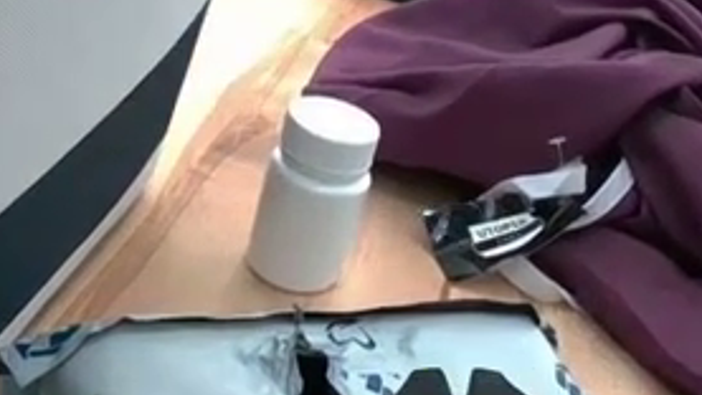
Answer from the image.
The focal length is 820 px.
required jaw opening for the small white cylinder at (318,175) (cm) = 3.9
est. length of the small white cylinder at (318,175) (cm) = 8.0
